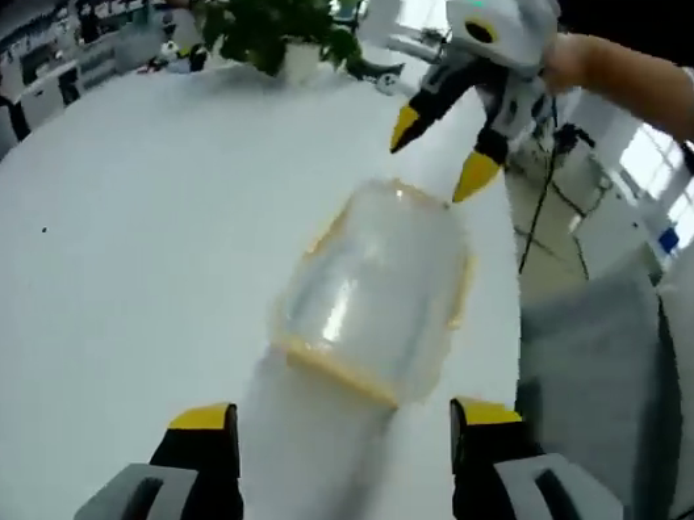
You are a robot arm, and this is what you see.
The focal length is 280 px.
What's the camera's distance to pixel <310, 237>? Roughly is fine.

about 28 cm

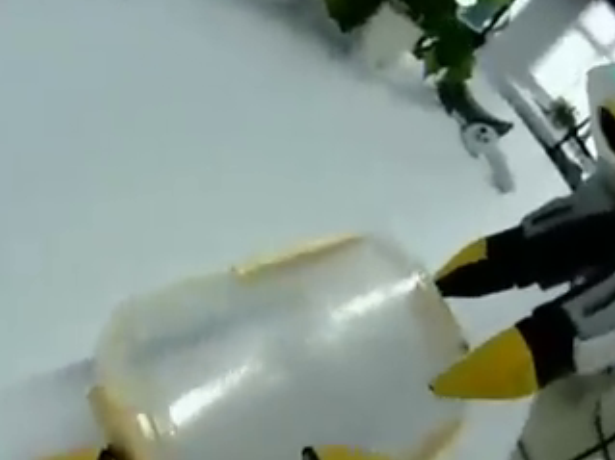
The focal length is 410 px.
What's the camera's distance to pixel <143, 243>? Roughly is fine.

about 22 cm

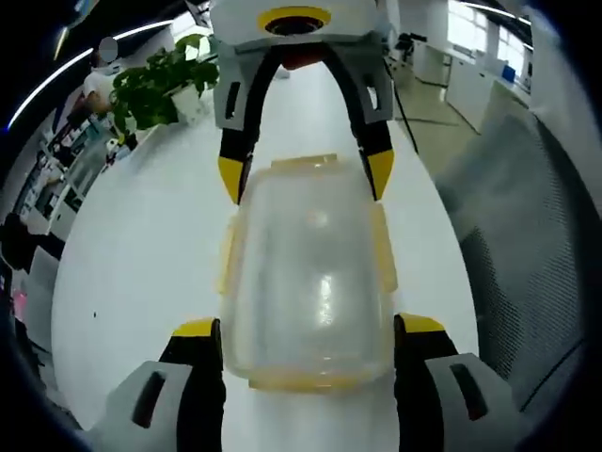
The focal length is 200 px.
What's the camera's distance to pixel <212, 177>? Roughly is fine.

about 30 cm

